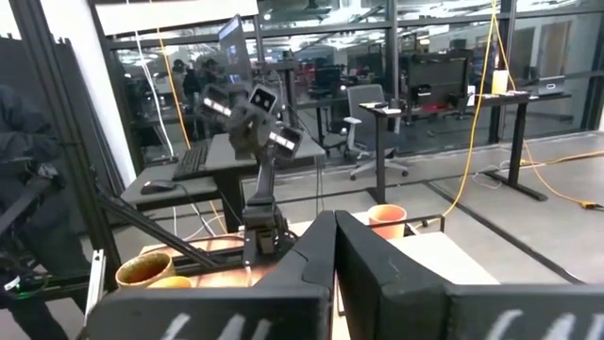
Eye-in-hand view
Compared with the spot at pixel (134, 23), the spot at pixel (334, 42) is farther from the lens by 0.49 meters.
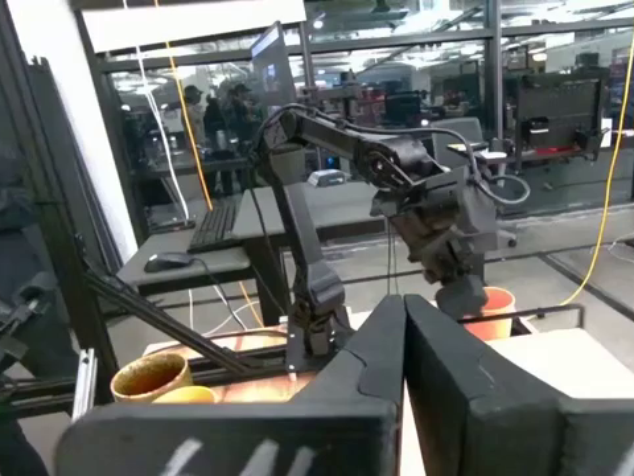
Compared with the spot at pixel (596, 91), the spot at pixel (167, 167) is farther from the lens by 1.53 meters.
